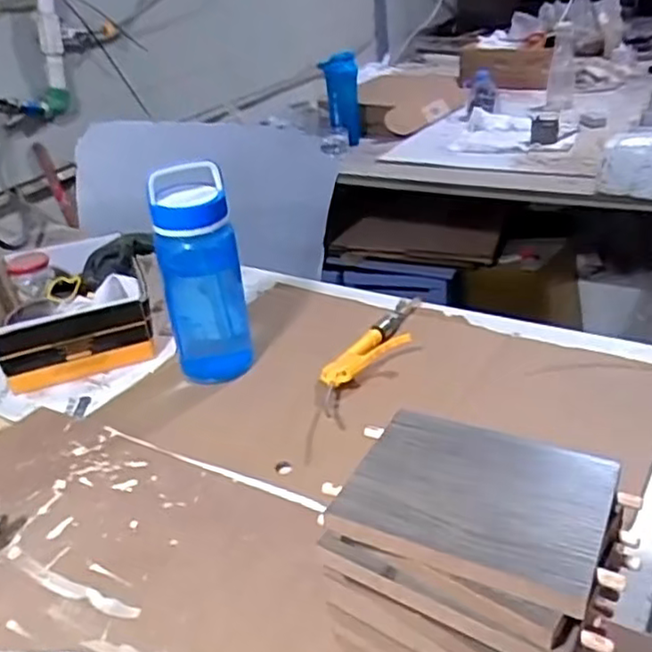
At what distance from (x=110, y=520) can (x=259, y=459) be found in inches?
6.69

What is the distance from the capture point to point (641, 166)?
4.218ft

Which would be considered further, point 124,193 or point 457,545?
point 124,193

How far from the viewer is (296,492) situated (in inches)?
27.39

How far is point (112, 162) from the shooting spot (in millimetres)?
1492

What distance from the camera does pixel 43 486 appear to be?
73.8 centimetres

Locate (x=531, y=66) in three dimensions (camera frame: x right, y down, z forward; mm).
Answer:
(742, -939, 2417)

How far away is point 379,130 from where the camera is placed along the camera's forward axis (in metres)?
1.945

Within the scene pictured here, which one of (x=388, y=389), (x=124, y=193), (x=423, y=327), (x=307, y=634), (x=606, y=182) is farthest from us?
(x=124, y=193)

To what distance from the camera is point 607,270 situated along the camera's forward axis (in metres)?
1.956

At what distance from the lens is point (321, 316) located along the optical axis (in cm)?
106.4

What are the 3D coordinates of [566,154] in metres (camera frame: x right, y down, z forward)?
(0.587, -0.419, 1.634)

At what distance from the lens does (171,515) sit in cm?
68.3

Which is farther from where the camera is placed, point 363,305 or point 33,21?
point 33,21

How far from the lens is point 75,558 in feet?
2.105

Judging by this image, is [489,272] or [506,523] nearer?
[506,523]

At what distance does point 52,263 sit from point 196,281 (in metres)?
0.432

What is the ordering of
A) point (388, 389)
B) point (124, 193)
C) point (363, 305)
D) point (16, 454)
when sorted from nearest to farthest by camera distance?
point (16, 454) < point (388, 389) < point (363, 305) < point (124, 193)

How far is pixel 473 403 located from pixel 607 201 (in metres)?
0.721

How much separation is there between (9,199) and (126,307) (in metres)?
0.718

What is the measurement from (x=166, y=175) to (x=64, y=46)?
92.7 cm

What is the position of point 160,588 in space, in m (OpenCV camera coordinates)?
(-0.149, 0.237, 0.604)

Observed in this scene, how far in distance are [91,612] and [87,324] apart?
463 mm
